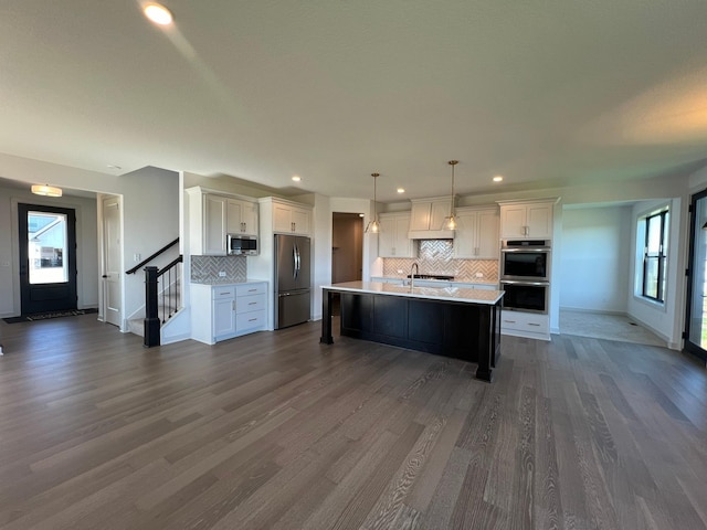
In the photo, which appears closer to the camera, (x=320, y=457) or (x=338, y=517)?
(x=338, y=517)

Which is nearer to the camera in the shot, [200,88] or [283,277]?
[200,88]

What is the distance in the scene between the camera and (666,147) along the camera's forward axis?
10.7 feet

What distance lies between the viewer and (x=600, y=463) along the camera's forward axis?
6.52 ft

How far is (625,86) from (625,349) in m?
3.97

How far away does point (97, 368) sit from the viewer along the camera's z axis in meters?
3.45

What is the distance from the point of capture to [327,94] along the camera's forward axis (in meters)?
2.31

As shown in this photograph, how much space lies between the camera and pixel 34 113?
2688mm

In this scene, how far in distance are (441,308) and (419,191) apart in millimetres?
2645

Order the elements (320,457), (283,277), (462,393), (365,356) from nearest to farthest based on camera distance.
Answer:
(320,457) → (462,393) → (365,356) → (283,277)

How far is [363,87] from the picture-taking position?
2211 millimetres

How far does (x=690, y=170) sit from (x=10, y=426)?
805cm

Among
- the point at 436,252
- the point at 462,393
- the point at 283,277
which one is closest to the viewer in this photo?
the point at 462,393

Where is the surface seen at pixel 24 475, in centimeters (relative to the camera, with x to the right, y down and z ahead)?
(-198, 127, 179)

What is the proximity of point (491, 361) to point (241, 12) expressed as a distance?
3.75 metres

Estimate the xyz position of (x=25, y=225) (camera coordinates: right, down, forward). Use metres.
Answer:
(-6.68, -0.80, 6.06)

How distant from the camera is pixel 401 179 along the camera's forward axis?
4879mm

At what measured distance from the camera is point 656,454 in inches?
81.9

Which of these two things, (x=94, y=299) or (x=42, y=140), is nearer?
(x=42, y=140)

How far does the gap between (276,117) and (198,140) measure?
3.86 feet

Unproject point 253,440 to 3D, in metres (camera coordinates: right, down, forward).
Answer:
(-0.73, 1.29, 2.19)

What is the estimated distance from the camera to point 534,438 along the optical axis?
2.25m

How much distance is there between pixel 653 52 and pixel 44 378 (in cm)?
578
